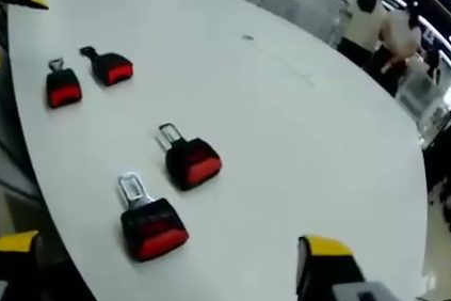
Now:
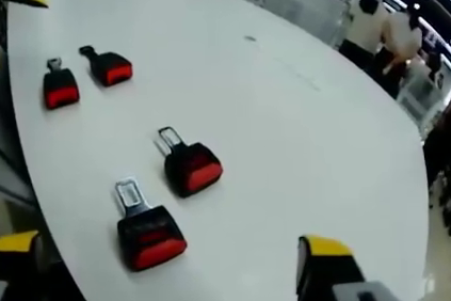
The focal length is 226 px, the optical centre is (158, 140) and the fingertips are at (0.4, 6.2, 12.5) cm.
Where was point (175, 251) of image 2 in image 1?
[177, 241]
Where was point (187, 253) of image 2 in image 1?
[189, 244]
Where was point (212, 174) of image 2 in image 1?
[212, 168]
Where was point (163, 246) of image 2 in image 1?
[166, 236]
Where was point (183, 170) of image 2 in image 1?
[184, 164]
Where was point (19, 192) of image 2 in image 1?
[24, 188]
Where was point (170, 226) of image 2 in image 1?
[171, 218]
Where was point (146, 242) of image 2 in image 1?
[149, 233]
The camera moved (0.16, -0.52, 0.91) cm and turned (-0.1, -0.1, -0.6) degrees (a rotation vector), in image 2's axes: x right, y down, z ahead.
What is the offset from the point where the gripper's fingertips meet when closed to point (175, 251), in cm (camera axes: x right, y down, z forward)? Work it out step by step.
Match in image 1: (177, 241)
Lens distortion: too large to triangulate
Depth ~ 17.9 cm
Right of the camera ~ 1.5 cm
Down from the camera ~ 9.6 cm
Offset = (right, down, depth) - fingertips = (1.5, 9.6, 17.9) - (0.4, 6.2, 12.5) = (1.1, 3.4, 5.4) cm
Would closing now pinch that exact spot? no
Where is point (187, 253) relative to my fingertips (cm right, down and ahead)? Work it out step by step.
Match in image 1: (189, 244)
Lens distortion: too large to triangulate
Depth ~ 19.3 cm
Right of the camera ~ 2.7 cm
Down from the camera ~ 10.6 cm
Offset = (right, down, depth) - fingertips = (2.7, 10.6, 19.3) - (0.4, 6.2, 12.5) = (2.3, 4.4, 6.8) cm
Would closing now pinch that exact spot? no
